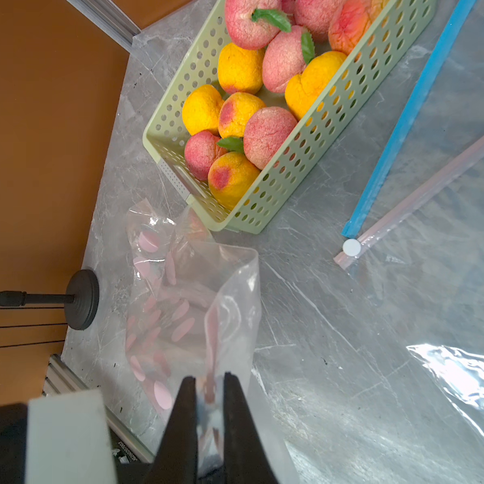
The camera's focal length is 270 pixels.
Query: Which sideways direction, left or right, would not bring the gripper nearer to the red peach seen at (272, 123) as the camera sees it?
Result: Left
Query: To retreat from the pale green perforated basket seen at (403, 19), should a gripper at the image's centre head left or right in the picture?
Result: Left
